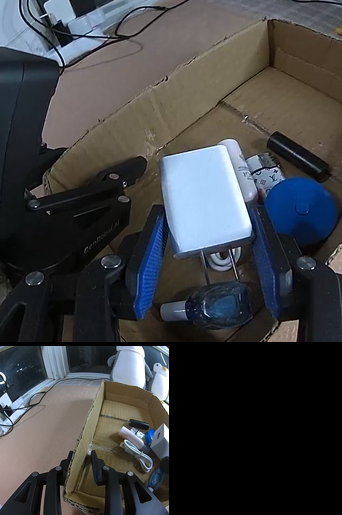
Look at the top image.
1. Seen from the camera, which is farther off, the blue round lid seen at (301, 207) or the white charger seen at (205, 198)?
The blue round lid, by depth.
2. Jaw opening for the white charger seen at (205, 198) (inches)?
Just about 1.3 inches.
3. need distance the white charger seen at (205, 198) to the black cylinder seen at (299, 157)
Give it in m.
Around 0.107 metres, point to point.
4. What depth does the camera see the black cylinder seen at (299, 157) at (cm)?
Somewhere near 19.1 centimetres.
